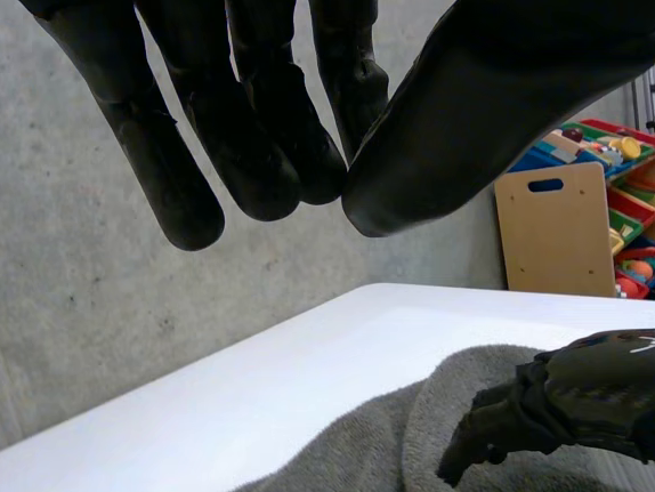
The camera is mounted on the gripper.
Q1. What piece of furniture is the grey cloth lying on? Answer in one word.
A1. Table

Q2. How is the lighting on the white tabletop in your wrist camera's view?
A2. Bright, almost washed out

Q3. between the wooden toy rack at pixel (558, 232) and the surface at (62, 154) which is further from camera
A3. The wooden toy rack at pixel (558, 232).

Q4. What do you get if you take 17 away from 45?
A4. Taking 17 away from 45 leaves 28.

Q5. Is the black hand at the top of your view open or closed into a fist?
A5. It is open, with its fingers extended rather than curled into a fist.

